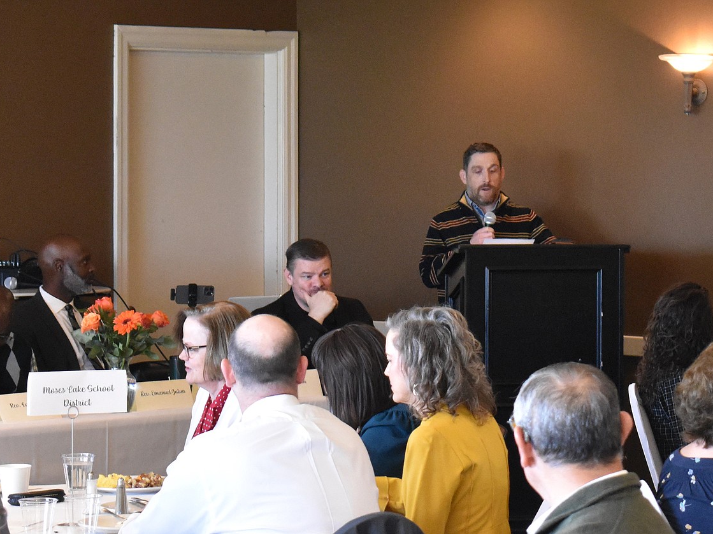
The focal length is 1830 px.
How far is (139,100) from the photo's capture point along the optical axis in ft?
36.8

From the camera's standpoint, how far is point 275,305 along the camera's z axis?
28.6 ft

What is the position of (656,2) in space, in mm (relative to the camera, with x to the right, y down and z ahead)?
(1562, -1380, 9518)

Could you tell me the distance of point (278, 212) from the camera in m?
11.6

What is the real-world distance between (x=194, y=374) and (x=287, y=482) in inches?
78.6

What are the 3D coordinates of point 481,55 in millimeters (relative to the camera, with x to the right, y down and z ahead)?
(728, -1232, 10650)

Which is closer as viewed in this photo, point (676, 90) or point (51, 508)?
point (51, 508)

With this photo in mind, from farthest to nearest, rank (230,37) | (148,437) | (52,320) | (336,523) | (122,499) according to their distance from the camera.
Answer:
(230,37) > (52,320) > (148,437) > (122,499) > (336,523)

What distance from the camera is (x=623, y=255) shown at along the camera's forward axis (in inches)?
273

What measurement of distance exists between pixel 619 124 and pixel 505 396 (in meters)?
3.18

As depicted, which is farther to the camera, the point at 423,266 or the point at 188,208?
the point at 188,208

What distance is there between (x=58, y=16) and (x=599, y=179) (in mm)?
3331

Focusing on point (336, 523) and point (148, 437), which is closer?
point (336, 523)

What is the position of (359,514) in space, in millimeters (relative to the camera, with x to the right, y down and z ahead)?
(5, 506, 3729)

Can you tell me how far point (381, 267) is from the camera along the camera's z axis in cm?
1123

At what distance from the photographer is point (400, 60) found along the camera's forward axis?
11.1 metres

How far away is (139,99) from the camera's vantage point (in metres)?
11.2

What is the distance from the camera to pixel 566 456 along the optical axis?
9.54 ft

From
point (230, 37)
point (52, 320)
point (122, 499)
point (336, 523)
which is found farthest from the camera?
point (230, 37)

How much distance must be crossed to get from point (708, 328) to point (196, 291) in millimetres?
3061

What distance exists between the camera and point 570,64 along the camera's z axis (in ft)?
33.0

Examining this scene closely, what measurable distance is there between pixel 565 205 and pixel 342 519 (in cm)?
664

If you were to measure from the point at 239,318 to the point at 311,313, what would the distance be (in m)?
2.67
